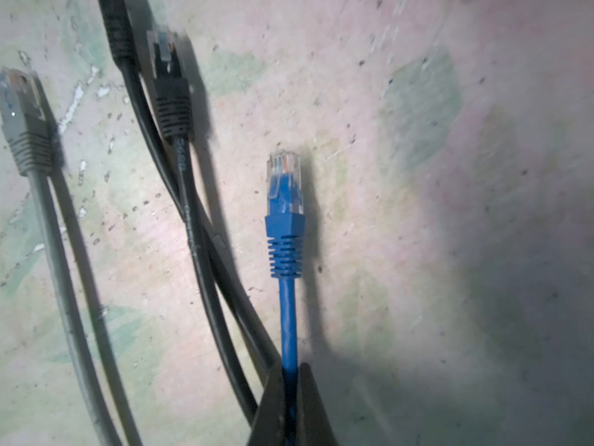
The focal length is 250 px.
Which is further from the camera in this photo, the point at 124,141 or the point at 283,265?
the point at 124,141

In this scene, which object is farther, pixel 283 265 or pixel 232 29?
pixel 232 29

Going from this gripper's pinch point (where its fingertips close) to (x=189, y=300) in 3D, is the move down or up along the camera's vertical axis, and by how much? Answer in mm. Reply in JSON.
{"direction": "up", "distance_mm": 22}

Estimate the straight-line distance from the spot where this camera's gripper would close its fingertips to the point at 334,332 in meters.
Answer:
0.03

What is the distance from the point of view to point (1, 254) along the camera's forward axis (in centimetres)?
11.2

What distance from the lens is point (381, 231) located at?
105mm

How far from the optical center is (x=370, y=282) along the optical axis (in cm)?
10.5

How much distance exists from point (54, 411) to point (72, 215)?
87mm

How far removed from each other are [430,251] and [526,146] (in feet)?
0.17

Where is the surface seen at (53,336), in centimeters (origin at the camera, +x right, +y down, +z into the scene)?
(-11.4, 5.0, 11.1)

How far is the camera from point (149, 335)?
0.356ft

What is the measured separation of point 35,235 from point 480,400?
0.680ft

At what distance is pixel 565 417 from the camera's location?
0.10 meters

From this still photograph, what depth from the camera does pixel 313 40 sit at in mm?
108

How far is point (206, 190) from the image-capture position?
0.11m

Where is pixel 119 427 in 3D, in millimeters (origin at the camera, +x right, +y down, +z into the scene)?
(-82, 88, 108)

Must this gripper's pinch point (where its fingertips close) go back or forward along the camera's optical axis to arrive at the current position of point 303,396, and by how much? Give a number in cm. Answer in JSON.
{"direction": "back", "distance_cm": 1.8}

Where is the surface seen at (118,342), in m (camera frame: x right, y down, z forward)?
(-0.082, 0.051, 0.109)

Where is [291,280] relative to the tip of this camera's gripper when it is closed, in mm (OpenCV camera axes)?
(3, -35, -3)

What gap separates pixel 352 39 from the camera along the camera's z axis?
0.352ft

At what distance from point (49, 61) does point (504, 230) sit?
0.684 ft

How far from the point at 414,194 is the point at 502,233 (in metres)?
0.04

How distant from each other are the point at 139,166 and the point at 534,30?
0.17 m

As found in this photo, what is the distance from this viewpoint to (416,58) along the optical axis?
0.348 ft
